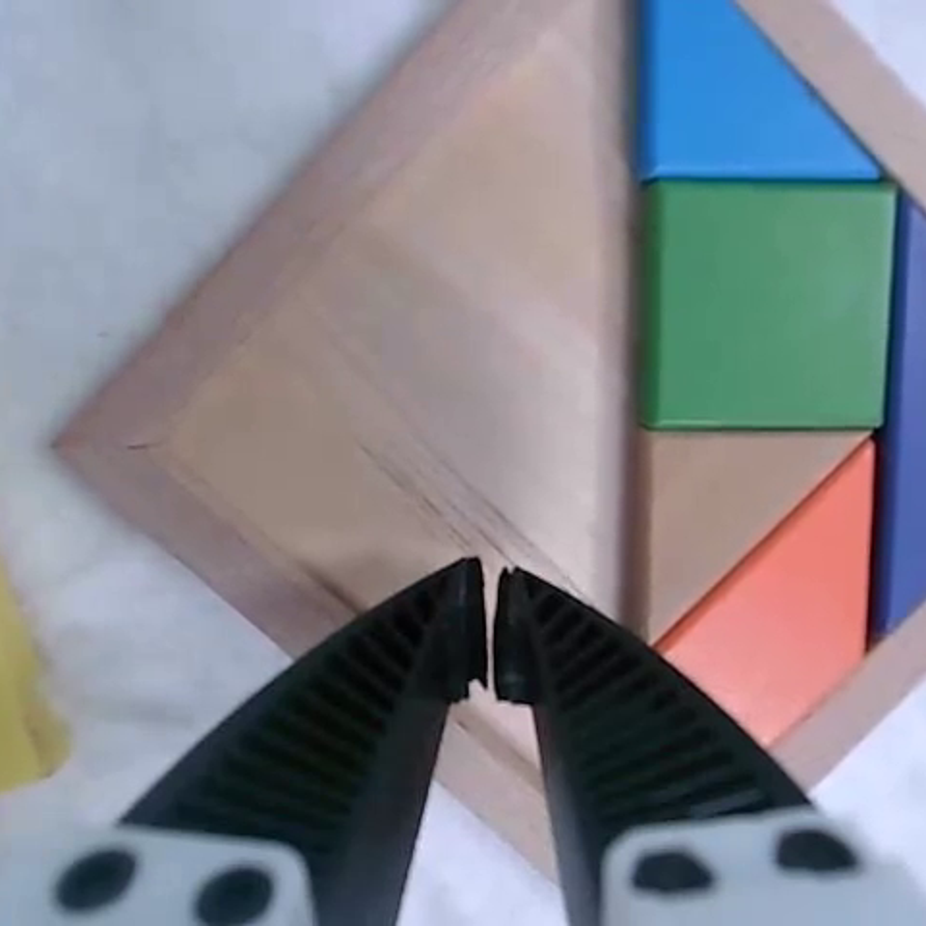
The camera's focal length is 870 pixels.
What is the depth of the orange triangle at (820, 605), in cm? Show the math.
Actual size: about 2.4 cm
Edge pixels: (761, 542), (864, 651)
Apparent size = sqrt((864 - 761)^2 + (651 - 542)^2) = 150 px
Depth = focal length * actual size / apparent size = 870 * 2.4 / 150 = 13.9 cm
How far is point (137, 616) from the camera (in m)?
0.134
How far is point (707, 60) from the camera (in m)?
0.122
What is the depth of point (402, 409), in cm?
13.1
